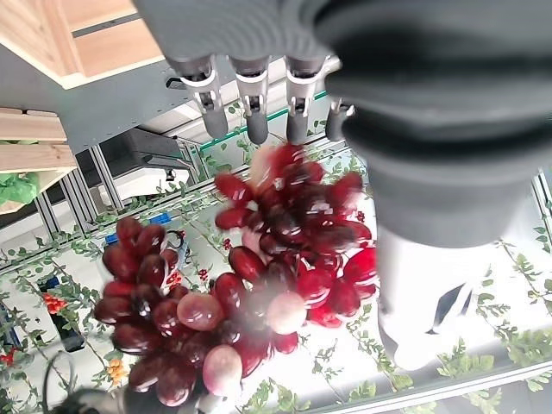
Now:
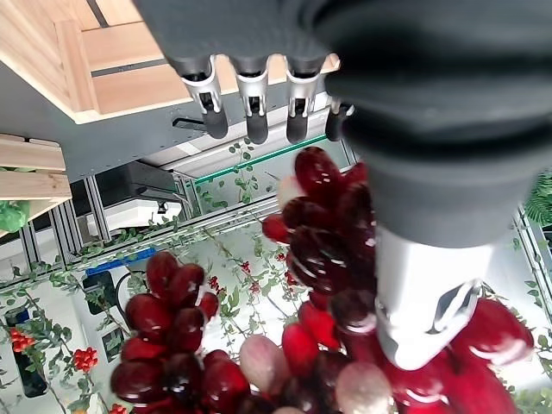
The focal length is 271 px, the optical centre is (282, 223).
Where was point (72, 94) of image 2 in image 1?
[55, 58]
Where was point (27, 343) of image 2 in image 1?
[60, 305]
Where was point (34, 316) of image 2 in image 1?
[63, 282]
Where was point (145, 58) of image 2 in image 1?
[124, 11]
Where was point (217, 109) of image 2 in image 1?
on the gripper
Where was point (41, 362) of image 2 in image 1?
[76, 321]
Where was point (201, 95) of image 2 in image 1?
on the gripper
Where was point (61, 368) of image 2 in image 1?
[94, 325]
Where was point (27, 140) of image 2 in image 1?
[24, 112]
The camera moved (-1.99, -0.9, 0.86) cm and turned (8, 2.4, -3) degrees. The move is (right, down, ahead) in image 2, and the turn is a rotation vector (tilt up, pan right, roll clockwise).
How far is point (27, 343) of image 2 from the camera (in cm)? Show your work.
In image 1: (60, 305)
Lens distortion: small
Corrected for the turn = (60, 305) rotated by (-8, -2.4, 3) degrees = (22, 339)
Disparity in x = 22 − 27 = -5 px, too small to triangulate
Estimated depth ≈ 109.4 cm
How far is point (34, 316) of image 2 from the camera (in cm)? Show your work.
In image 1: (63, 282)
Lens distortion: small
Corrected for the turn = (63, 282) rotated by (-8, -2.4, 3) degrees = (30, 313)
Disparity in x = 30 − 34 = -4 px, too small to triangulate
Estimated depth ≈ 113.6 cm
